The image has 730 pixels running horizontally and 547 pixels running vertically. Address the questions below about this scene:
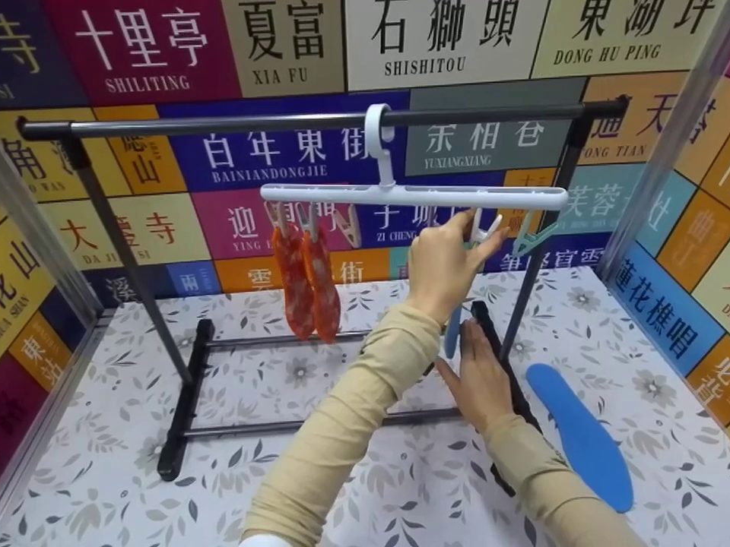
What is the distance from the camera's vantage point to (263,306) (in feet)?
2.97

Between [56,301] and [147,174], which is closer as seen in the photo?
[147,174]

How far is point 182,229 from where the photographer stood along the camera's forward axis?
2.741 feet

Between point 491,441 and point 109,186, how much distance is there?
2.568 ft

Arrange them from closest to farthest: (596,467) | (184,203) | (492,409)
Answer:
1. (492,409)
2. (596,467)
3. (184,203)

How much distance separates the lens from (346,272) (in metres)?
0.94

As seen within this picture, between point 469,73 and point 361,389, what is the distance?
55.6cm

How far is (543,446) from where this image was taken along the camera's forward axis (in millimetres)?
469

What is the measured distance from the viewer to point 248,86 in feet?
2.12

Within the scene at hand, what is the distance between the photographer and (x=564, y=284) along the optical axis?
0.94m

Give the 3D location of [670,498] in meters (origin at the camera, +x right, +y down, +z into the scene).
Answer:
(0.443, 0.327, 0.586)

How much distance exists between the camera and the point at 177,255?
0.88 meters

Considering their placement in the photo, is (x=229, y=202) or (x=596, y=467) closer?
(x=596, y=467)

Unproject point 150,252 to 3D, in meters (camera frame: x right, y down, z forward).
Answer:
(-0.467, -0.046, 0.861)

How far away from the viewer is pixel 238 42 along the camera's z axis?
598mm

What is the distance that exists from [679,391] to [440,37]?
734 millimetres

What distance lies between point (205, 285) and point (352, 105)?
1.766ft

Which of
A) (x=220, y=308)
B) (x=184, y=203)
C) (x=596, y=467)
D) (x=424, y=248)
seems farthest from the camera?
(x=220, y=308)

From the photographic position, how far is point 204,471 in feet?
2.04

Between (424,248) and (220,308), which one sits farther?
(220,308)

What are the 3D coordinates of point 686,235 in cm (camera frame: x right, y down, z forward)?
(61.8, -7.3, 78.5)

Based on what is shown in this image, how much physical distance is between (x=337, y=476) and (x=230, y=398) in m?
0.43

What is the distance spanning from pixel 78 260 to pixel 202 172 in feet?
1.21
